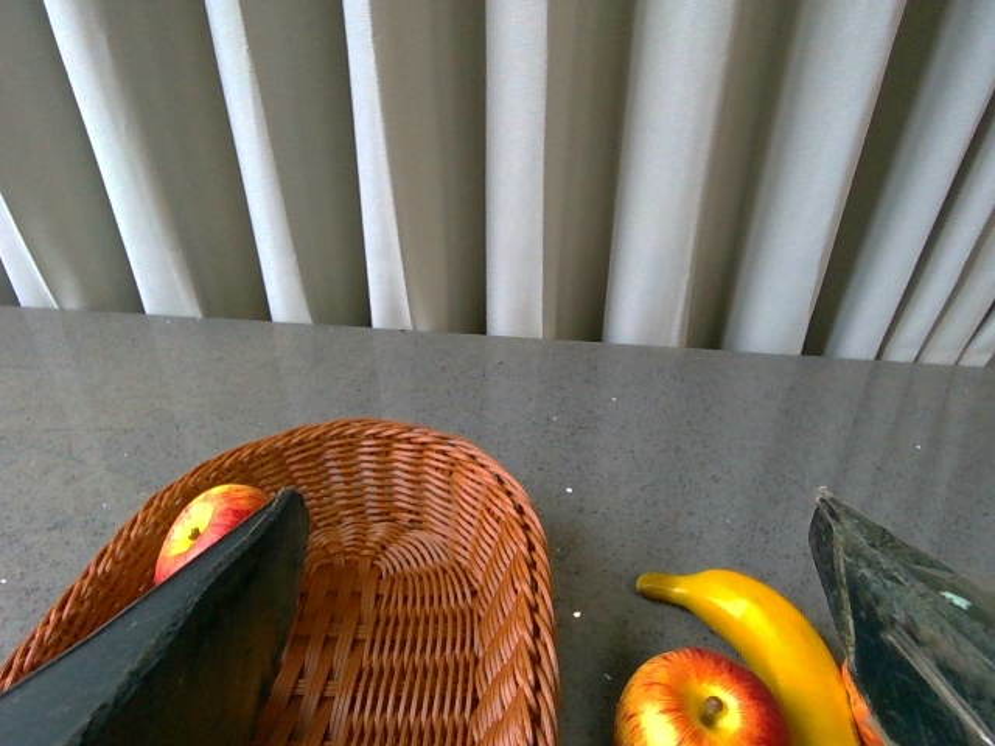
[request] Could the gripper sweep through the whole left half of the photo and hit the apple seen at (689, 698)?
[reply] no
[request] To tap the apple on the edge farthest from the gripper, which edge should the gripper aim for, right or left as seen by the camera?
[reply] right
